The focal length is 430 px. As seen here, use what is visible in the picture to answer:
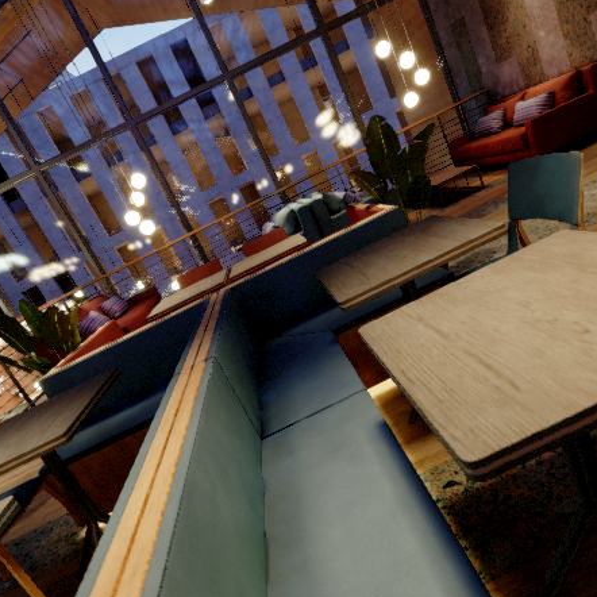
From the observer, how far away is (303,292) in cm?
261

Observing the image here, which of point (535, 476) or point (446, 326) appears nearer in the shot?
point (446, 326)

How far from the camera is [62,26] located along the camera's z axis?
910 centimetres

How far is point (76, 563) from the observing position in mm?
2142

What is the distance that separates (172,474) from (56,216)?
2759 centimetres

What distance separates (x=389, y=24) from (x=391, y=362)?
1124cm

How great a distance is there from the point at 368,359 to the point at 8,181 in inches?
339

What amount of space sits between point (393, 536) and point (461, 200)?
18.1ft

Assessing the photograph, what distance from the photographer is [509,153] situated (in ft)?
19.7

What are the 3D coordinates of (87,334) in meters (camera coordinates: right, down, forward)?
(-2.77, 0.47, 5.65)

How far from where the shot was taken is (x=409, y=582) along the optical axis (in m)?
0.83

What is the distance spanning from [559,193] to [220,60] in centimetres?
787

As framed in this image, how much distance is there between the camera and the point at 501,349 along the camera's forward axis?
2.66ft

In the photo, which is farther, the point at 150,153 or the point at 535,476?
the point at 150,153

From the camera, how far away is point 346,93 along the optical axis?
8.41 meters

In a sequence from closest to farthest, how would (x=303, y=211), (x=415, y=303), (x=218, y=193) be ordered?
(x=415, y=303), (x=303, y=211), (x=218, y=193)

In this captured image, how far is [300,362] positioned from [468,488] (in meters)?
0.86

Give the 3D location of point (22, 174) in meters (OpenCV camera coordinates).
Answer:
(-5.20, -2.33, 8.12)

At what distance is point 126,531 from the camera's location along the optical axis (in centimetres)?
75

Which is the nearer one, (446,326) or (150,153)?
(446,326)

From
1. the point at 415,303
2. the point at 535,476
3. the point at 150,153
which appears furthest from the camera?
the point at 150,153

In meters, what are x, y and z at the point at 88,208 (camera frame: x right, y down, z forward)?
(-11.85, -5.07, 24.35)

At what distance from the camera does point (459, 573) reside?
0.80m
